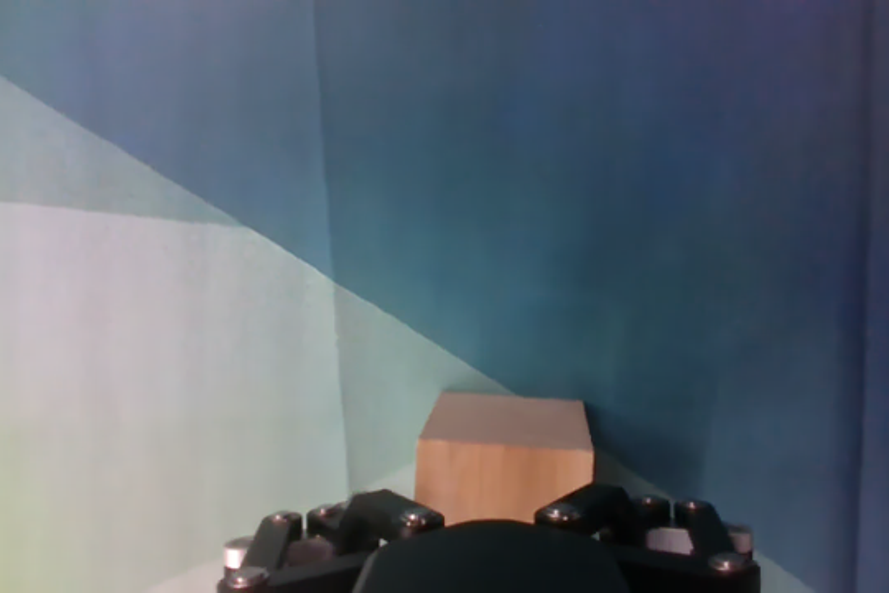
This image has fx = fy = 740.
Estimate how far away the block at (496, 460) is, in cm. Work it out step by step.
True size ≈ 5.7 cm
Edges: (416, 457), (592, 465)
Size in pixels = sqrt((592 - 416)^2 + (465 - 457)^2) = 176 px
Distance = focal length * true size / size in pixels = 740 * 5.7 / 176 = 24.0 cm
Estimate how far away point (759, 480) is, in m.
0.294
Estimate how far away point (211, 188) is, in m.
0.291
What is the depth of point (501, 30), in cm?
27.8
